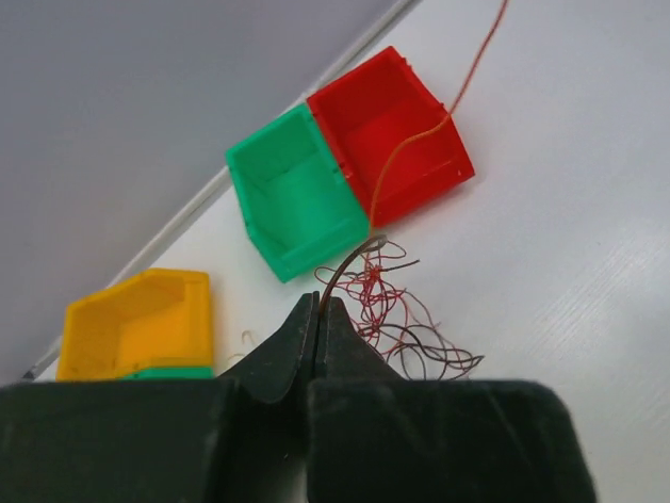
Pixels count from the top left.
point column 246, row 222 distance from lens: 46.1 centimetres
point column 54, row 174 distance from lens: 50.7 centimetres
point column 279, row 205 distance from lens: 55.1 centimetres
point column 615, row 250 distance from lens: 37.0 centimetres
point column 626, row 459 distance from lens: 30.7 centimetres
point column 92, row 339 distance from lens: 52.7 centimetres
